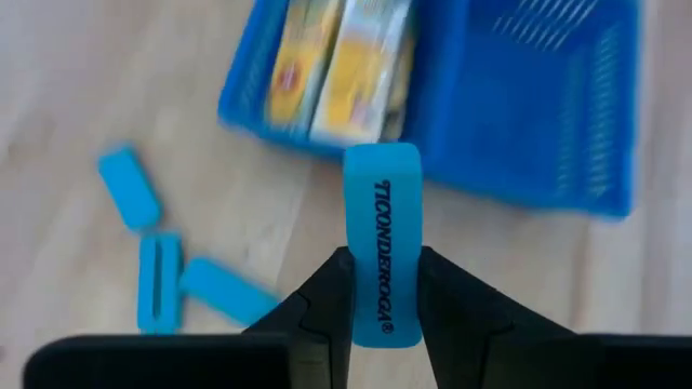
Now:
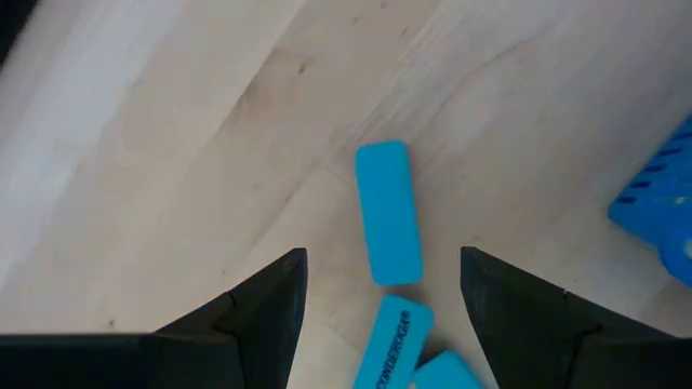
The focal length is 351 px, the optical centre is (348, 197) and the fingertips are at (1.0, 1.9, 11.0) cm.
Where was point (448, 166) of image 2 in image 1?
[165, 152]
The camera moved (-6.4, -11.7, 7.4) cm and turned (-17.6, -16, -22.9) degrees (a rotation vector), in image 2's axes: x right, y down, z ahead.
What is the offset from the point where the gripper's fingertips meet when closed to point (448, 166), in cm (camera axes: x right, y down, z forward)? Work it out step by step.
Match in image 1: (165, 152)
Lens distortion: small
With the camera's turn undone = (165, 152) rotated by (17.6, 16, 22.9) degrees = (314, -7)
Disparity in y = -7 - 166 = -173 px
Pixels from centre = -7 - 197 = -204 px
Depth = (focal length × move down - pixels from centre × move ahead) / disparity = (351 × (-11.7) - (-204) × 7.4) / (-173) = (-4106.7 - (-1509.6)) / (-173) = -2597.1 / (-173) = 15.0 cm
Right of the camera = (x - centre x) × depth / focal length = (448 - 348) × 15.0 / 351 = 4.3 cm
Down from the camera = (y - centre y) × depth / focal length = (166 - 197) × 15.0 / 351 = -1.3 cm
From the fingertips = (right, down, depth) - fingertips = (4.3, -1.3, 15.0) - (1.0, 1.9, 11.0) = (3.3, -3.2, 4.0) cm
Is that point where the fingertips would close? no
